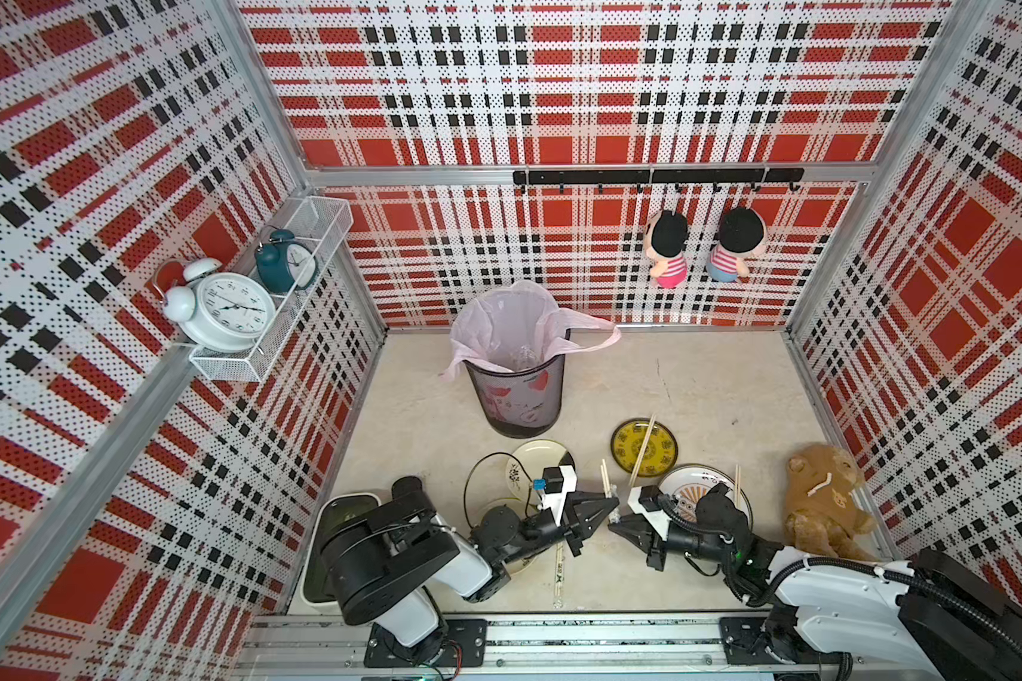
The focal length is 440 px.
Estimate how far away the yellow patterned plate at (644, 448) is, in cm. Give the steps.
Edges: (610, 448), (678, 448)
True span ≈ 15.3 cm
Apparent span = 678 − 610 = 68 px
Depth = focal length × true span ÷ apparent span = 440 × 15.3 ÷ 68 = 99.0 cm
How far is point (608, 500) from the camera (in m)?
0.716
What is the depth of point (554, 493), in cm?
65.9
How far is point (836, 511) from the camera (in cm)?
80.3
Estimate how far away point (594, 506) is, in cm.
70.2
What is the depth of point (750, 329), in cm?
127.0
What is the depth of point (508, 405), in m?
0.892
